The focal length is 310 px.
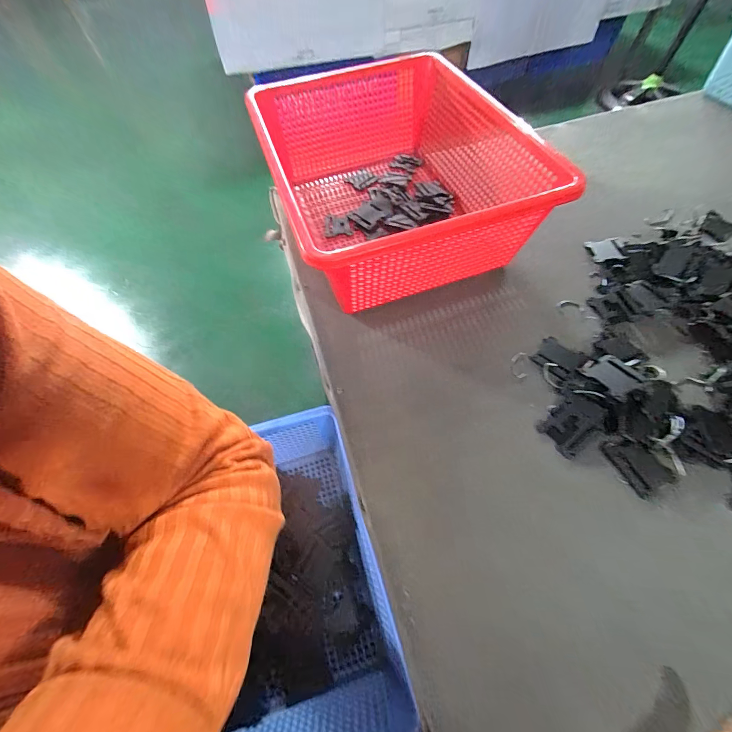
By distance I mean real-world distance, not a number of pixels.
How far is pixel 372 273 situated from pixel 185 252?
1.575 metres

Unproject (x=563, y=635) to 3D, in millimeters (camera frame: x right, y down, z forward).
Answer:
(159, 218, 250)

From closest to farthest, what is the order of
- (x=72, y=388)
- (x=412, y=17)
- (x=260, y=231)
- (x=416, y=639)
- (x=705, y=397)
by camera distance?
(x=72, y=388) → (x=416, y=639) → (x=705, y=397) → (x=260, y=231) → (x=412, y=17)

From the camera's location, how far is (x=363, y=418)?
1.095 ft

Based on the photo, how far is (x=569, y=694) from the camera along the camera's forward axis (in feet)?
0.769

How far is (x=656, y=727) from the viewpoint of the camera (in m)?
0.224

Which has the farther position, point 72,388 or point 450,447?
point 450,447

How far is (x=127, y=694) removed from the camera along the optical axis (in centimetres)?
9.3

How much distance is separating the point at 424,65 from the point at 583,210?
1.130ft

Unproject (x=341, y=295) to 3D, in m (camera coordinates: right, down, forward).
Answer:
(-0.029, -0.083, 0.362)

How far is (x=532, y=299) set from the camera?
0.412 m

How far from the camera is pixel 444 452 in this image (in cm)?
32.0

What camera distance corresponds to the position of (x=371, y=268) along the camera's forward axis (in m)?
0.321

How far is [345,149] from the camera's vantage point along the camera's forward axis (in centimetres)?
55.6

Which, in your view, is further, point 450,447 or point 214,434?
point 450,447

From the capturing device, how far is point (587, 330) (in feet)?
1.230

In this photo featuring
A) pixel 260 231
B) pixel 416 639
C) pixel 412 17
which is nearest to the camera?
pixel 416 639

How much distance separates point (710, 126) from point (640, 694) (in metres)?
0.944

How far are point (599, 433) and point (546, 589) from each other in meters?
0.156

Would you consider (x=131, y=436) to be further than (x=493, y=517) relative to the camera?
No

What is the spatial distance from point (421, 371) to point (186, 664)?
0.300m

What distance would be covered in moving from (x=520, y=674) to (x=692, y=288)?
0.467m

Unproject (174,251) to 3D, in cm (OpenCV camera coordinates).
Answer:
(-95.1, -57.1, 153.7)
